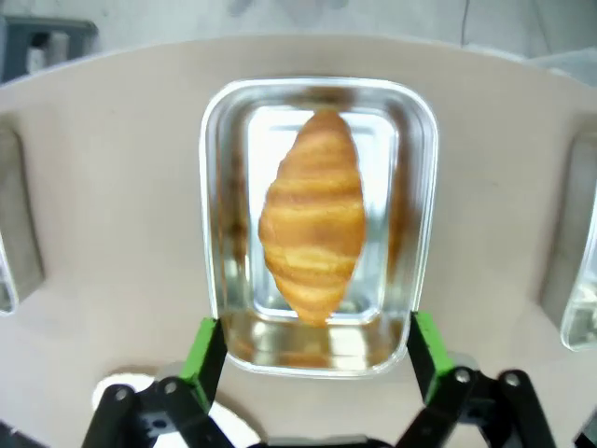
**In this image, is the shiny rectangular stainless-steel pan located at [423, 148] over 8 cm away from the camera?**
yep

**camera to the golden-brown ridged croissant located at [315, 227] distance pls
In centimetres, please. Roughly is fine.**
19 cm

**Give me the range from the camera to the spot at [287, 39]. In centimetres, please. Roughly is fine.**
20 cm

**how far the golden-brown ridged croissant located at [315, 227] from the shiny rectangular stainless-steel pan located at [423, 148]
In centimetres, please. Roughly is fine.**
8 cm

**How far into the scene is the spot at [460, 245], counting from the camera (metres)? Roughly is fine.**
0.24 m

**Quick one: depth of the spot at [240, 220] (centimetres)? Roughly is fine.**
24 cm

